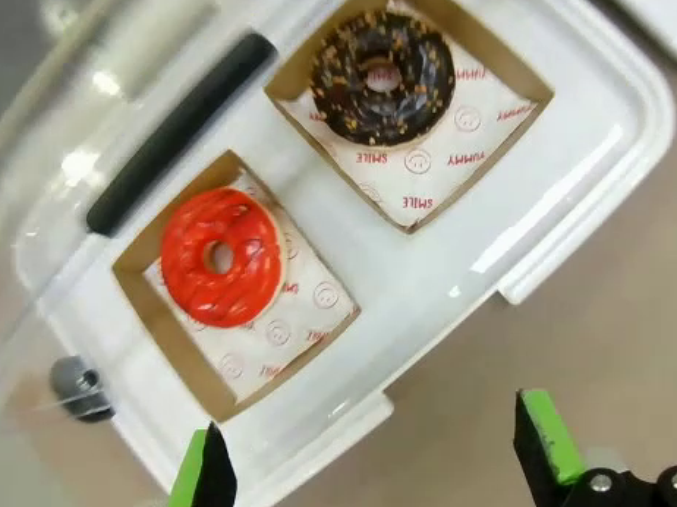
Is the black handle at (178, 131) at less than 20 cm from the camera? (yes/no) yes
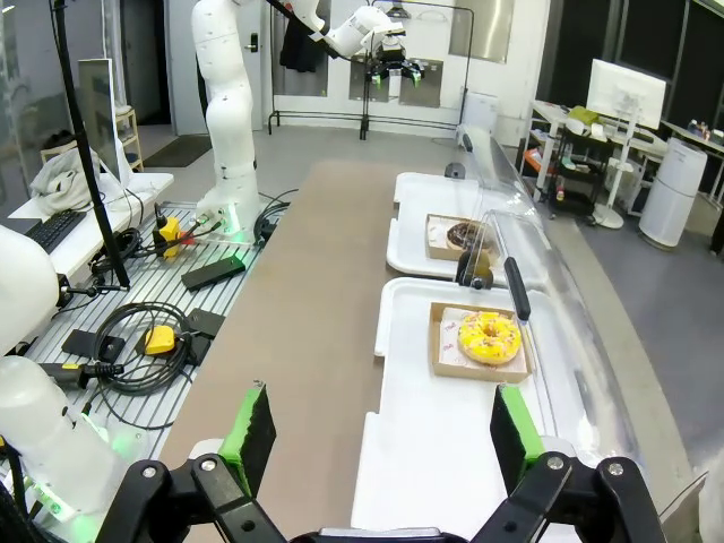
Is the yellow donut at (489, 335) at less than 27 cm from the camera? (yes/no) no
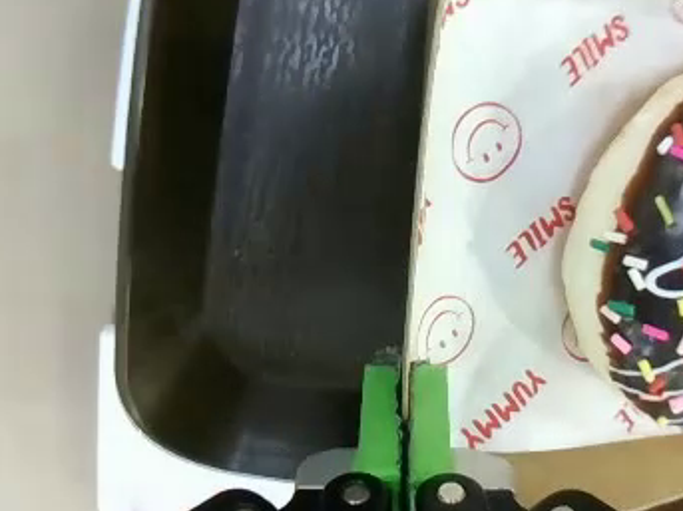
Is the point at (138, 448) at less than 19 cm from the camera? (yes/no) no
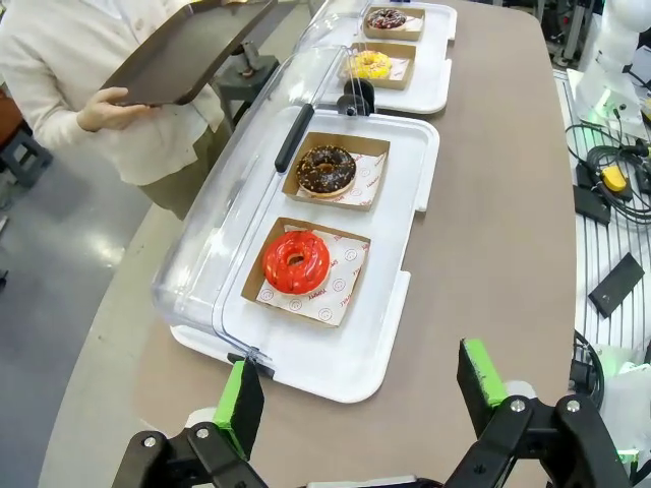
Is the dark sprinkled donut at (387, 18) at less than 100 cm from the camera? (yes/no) yes
